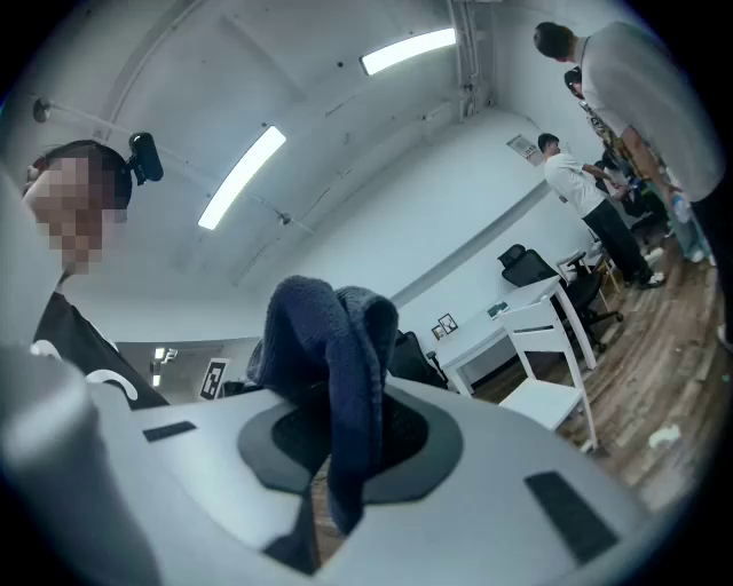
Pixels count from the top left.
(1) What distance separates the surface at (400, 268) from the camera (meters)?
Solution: 2.01
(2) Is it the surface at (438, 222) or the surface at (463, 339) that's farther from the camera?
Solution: surface at (438, 222)
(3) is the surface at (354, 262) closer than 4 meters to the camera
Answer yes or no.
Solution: Yes
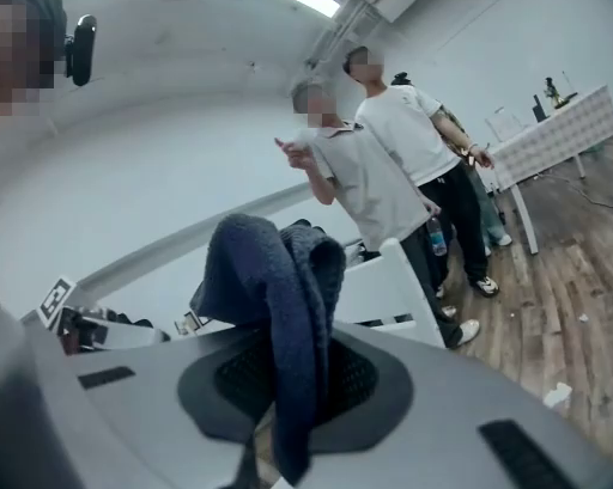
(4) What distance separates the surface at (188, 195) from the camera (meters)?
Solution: 1.32
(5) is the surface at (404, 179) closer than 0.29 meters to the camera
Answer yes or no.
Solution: No
